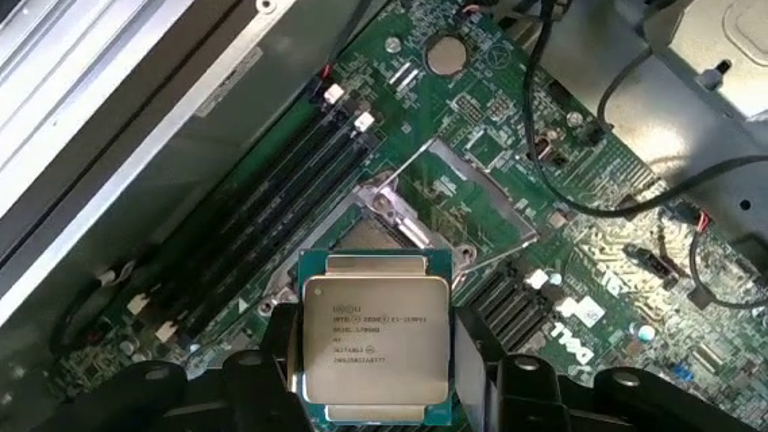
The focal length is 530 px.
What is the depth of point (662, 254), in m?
0.271
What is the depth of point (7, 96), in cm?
31.5
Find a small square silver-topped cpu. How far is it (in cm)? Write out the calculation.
Position in the image: (377, 340)
Edges: (370, 251), (372, 425)
Size in pixels = √((372 - 370)² + (425 - 251)²) = 174 px
Physical size ≈ 4.6 cm
Depth = focal length · physical size / size in pixels = 530 · 4.6 / 174 = 14.0 cm
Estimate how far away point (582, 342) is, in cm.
27.5
